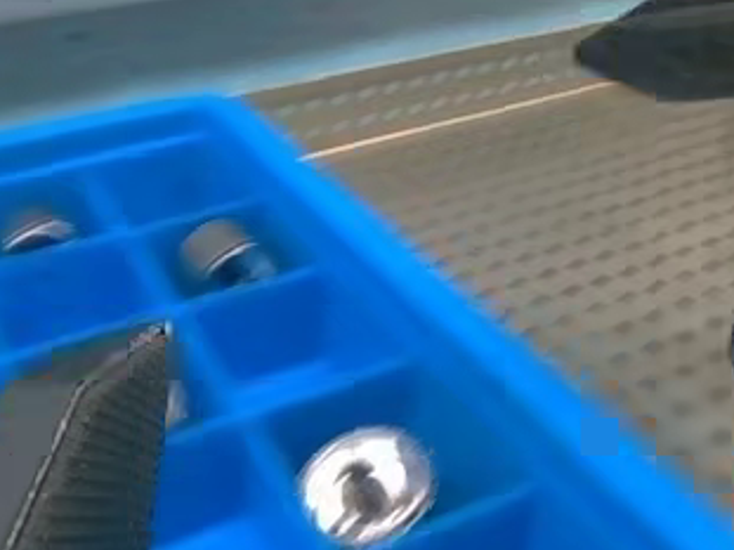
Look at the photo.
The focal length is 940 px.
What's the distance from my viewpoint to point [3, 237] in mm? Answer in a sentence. The estimated depth of point [3, 237] from the camera is 340 millimeters.
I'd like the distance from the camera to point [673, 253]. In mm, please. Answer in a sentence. The estimated depth of point [673, 253] from the camera is 386 millimeters.
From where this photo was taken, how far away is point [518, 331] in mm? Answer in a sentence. Measured from the camera, point [518, 331] is 338 millimeters away.
